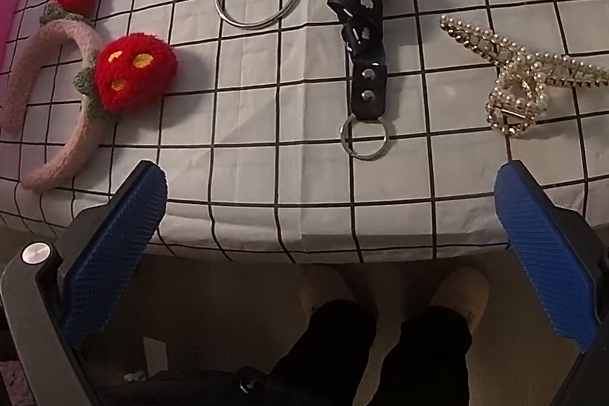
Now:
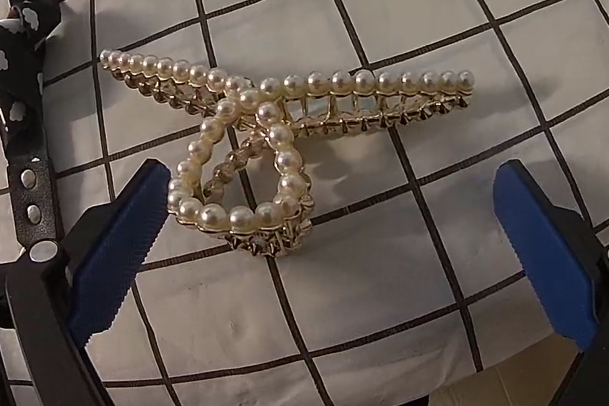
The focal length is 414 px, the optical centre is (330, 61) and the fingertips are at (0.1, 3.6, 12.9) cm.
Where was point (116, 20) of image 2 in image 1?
out of view
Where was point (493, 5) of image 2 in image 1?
out of view
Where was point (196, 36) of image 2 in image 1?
[483, 15]
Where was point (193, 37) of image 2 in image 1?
[481, 16]
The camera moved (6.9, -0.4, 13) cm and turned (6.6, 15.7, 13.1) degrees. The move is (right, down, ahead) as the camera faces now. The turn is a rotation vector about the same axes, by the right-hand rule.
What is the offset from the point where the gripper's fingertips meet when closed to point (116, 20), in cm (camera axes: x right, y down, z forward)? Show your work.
In image 1: out of view, so can't triangulate
Depth by eye ~ 14.6 cm
Right of the camera ~ -8.4 cm
Down from the camera ~ -1.6 cm
Offset = (right, down, depth) - fingertips = (-8.4, -1.6, 14.6) - (0.1, 3.6, 12.9) = (-8.5, -5.2, 1.7) cm
Is that point where the fingertips would close? no
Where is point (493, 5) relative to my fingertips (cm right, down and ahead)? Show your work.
In image 1: out of view, so can't triangulate
Depth by eye ~ 13.6 cm
Right of the camera ~ 5.7 cm
Down from the camera ~ -2.0 cm
Offset = (right, down, depth) - fingertips = (5.7, -2.0, 13.6) - (0.1, 3.6, 12.9) = (5.6, -5.6, 0.7) cm
Is that point where the fingertips would close? no
